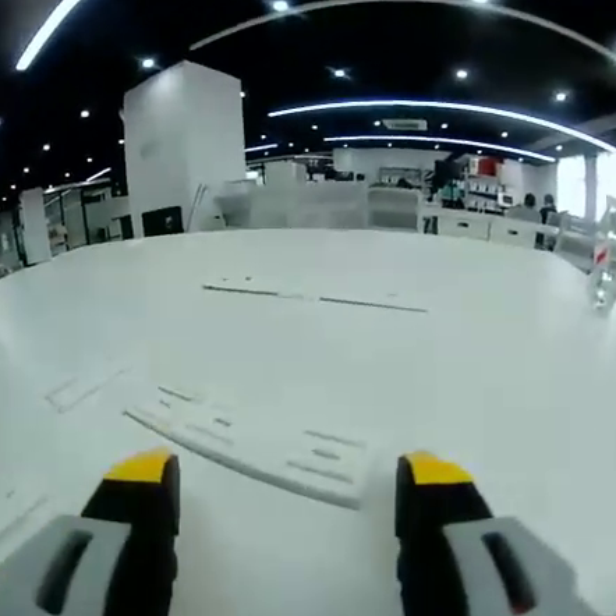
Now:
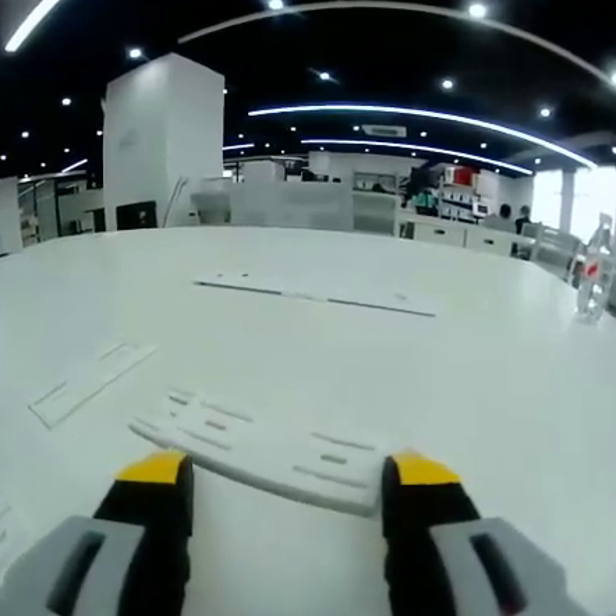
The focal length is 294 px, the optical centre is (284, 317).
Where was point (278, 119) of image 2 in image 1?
[297, 118]
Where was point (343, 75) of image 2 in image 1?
[358, 72]
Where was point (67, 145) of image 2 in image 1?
[89, 155]
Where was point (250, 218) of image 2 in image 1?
[270, 219]
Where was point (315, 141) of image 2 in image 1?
[338, 138]
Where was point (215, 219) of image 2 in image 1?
[239, 221]
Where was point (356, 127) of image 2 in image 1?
[376, 122]
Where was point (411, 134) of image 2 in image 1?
[432, 126]
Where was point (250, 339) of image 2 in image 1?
[240, 339]
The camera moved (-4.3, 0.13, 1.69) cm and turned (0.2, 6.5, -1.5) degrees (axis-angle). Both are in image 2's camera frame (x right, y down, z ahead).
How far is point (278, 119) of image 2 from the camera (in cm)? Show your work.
Match in image 1: (297, 118)
Lens distortion: too large to triangulate
Depth by eye ≈ 470.7 cm
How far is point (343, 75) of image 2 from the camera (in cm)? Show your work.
Match in image 1: (358, 72)
Lens distortion: too large to triangulate
Depth by eye ≈ 296.2 cm
